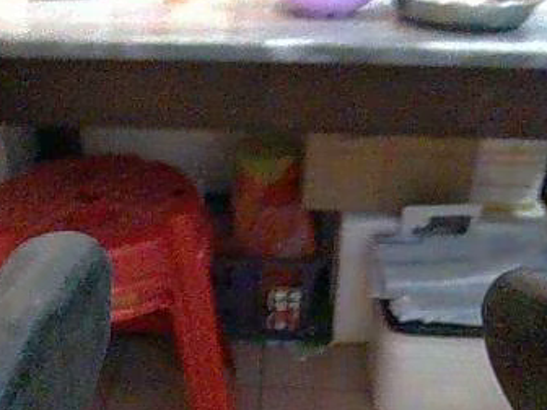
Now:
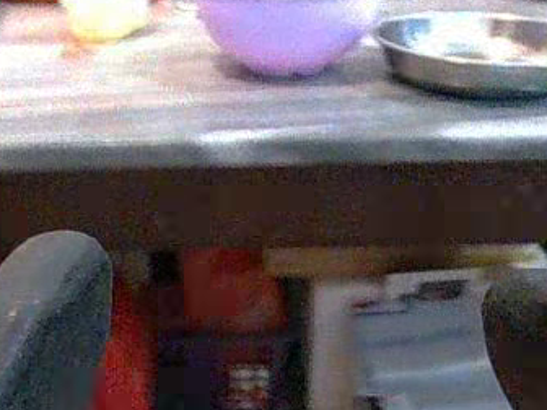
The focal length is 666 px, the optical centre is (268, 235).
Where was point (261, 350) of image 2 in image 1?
[295, 275]
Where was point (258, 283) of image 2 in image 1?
[296, 215]
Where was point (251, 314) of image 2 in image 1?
[289, 242]
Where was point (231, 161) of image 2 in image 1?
[283, 59]
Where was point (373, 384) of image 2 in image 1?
[386, 291]
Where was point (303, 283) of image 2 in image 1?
[333, 218]
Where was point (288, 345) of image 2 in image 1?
[318, 271]
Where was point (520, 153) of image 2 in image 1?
[477, 61]
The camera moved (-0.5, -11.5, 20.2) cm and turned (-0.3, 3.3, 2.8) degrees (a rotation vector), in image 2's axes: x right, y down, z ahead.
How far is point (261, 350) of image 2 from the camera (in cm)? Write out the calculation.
Match in image 1: (295, 275)
Lens distortion: small
Corrected for the turn = (295, 275) rotated by (0.3, -3.3, -2.8) degrees = (258, 271)
Shift in y = 271 − 350 = -79 px
Pixels from centre = 271 − 235 = 36 px
Depth = (focal length × move down − pixels from centre × move ahead) / shift = (666 × (-11.5) − 36 × 20.2) / (-79) = (-7659 − 727.2) / (-79) = -8386.2 / (-79) = 106.2 cm
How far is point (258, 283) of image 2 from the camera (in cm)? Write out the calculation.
Match in image 1: (296, 215)
Lens distortion: small
Corrected for the turn = (296, 215) rotated by (0.3, -3.3, -2.8) degrees = (257, 211)
Shift in y = 211 − 283 = -72 px
Pixels from centre = 211 − 235 = -24 px
Depth = (focal length × move down − pixels from centre × move ahead) / shift = (666 × (-11.5) − (-24) × 20.2) / (-72) = (-7659 − (-484.8)) / (-72) = -7174.2 / (-72) = 99.6 cm
